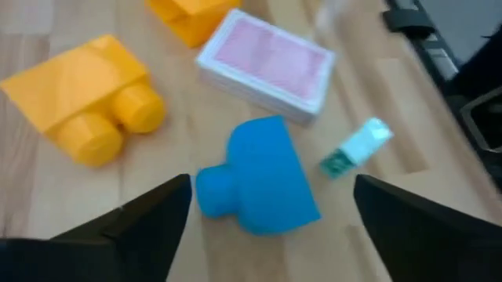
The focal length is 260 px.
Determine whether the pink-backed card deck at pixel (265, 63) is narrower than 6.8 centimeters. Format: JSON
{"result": false}
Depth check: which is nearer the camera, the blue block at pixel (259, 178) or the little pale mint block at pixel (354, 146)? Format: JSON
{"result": "blue block"}
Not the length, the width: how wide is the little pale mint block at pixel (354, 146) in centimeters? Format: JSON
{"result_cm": 1.7}
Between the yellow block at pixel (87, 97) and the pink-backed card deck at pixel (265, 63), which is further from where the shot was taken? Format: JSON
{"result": "pink-backed card deck"}
